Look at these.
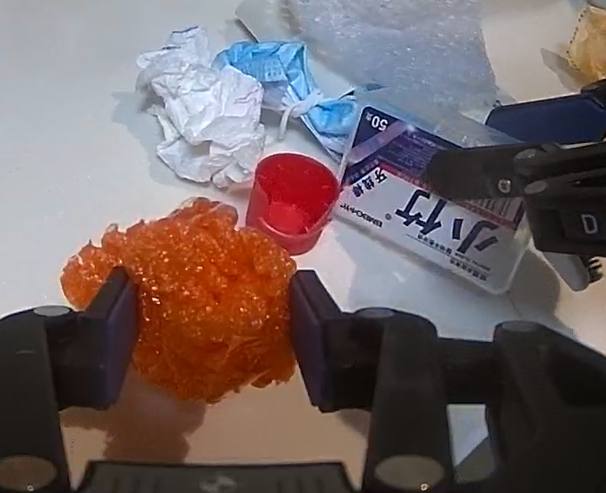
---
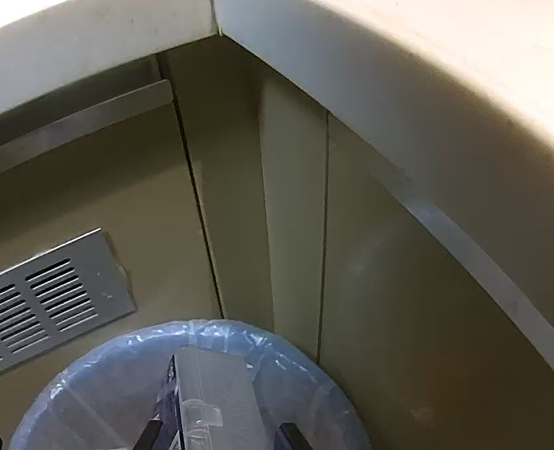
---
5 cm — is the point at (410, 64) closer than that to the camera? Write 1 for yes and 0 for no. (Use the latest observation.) 0
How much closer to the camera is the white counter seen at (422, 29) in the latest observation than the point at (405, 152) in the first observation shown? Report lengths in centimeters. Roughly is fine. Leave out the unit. 14
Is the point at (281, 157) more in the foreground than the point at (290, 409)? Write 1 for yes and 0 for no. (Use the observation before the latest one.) 0
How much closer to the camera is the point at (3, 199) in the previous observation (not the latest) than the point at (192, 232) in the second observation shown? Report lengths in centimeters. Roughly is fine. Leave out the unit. 7
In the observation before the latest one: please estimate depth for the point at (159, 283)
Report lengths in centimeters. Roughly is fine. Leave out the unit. 15
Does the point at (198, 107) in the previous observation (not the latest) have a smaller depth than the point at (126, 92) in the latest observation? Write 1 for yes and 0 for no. 0
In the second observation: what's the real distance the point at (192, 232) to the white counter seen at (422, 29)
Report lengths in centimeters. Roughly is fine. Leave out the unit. 22
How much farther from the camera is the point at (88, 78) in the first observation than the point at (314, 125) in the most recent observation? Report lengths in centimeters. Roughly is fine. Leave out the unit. 9
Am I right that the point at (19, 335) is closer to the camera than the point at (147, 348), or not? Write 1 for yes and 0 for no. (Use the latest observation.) 1
